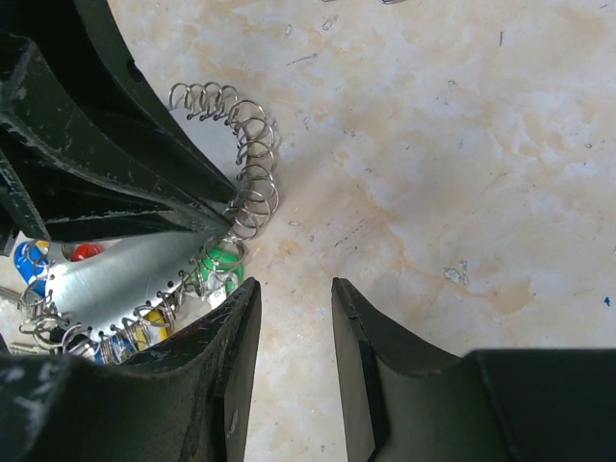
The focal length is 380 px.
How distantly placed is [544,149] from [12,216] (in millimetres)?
229

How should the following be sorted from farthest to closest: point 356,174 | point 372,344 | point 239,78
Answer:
point 239,78 → point 356,174 → point 372,344

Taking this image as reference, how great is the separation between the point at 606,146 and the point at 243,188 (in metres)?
0.180

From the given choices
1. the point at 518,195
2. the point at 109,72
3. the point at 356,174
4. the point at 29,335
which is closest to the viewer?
the point at 109,72

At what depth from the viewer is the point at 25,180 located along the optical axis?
12.4 centimetres

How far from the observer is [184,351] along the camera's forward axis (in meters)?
0.077

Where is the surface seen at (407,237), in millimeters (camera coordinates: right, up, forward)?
(50, -2, 191)

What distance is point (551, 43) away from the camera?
7.01 inches

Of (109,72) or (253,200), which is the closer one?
(109,72)

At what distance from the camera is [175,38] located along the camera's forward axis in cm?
24.8

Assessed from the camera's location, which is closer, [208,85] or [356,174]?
[356,174]

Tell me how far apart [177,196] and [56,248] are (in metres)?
0.143

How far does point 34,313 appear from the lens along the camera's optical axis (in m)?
0.256

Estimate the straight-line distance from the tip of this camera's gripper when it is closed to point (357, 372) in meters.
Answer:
0.067

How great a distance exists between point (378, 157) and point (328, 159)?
0.027 metres

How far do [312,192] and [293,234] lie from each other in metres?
0.025

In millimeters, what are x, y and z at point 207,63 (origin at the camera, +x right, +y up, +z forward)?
(-64, 109, 238)

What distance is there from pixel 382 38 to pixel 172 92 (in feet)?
0.445

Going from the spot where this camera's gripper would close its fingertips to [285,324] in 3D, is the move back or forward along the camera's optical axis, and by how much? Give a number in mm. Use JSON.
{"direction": "forward", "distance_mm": 57}

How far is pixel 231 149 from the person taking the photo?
22.6 centimetres

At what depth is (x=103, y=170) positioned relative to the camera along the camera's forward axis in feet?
0.415

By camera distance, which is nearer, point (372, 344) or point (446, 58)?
point (372, 344)

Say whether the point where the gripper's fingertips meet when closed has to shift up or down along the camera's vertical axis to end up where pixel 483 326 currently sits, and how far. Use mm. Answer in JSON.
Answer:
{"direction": "down", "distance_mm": 23}

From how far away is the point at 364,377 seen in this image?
76mm

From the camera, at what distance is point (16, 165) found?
0.115 m

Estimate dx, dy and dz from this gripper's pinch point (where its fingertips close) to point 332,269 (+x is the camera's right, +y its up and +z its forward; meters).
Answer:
(0.017, 0.002, 0.052)

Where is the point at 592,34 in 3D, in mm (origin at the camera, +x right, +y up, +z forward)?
(132, 93, 173)
